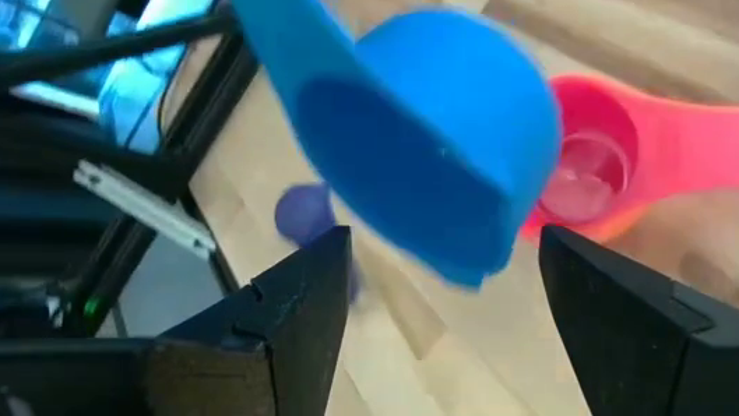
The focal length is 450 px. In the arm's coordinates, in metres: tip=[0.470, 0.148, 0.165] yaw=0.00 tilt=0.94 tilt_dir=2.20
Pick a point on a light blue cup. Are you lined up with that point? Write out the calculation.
Light blue cup: at (422, 106)
Spot straight below the gripper: (484, 252)
Error right in the picture ≈ 0.006 m, ignoring height (the point only appears left of the landing spot because of the viewpoint)
Error up in the picture ≈ 0.028 m
Picture right, in the arm's axes = (cos(yaw), sin(yaw)) = (cos(0.00), sin(0.00)) = (1.000, 0.000)
Picture up, in the arm's axes = (-sin(yaw), cos(yaw)) = (0.000, 1.000)
Move = error right * picture right + error up * picture up = 0.006 * (1.000, 0.000) + 0.028 * (0.000, 1.000) = (0.006, 0.028) m
Goal = tip + move = (0.470, 0.148) + (0.006, 0.028) = (0.476, 0.176) m
Length of the move = sqrt(0.006^2 + 0.028^2) = 0.029 m
Lined up (within 0.02 m)? 0.029 >= 0.02, so no
